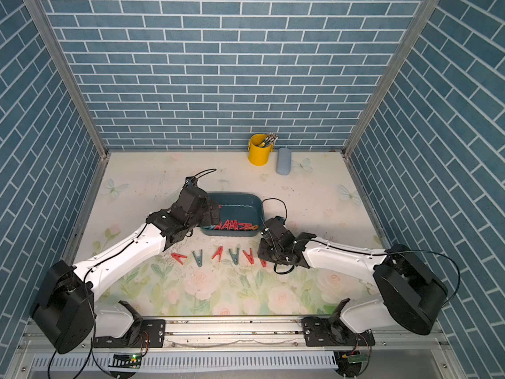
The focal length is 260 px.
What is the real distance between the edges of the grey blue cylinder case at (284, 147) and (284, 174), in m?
0.150
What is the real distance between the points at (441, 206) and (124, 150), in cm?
125.1
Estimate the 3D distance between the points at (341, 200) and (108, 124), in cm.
105.8
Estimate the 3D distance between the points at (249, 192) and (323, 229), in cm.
31.7
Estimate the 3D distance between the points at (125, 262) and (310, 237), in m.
0.440
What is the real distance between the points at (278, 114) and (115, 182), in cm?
76.7
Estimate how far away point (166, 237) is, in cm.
55.7
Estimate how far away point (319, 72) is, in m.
0.964
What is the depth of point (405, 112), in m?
0.898
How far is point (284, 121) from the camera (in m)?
1.130
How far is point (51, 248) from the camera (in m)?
0.883
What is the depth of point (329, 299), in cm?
81.9
